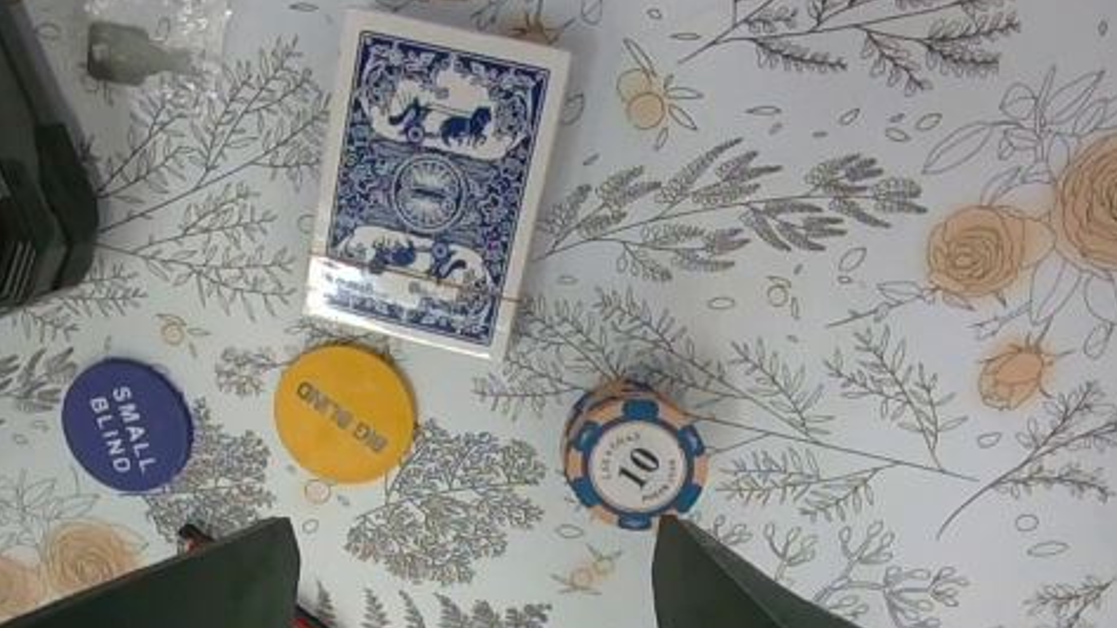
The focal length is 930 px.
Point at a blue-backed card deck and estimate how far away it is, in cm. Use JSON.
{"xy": [445, 112], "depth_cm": 26.1}
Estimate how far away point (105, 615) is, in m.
0.10
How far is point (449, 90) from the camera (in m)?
0.26
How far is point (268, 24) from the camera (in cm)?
27.9
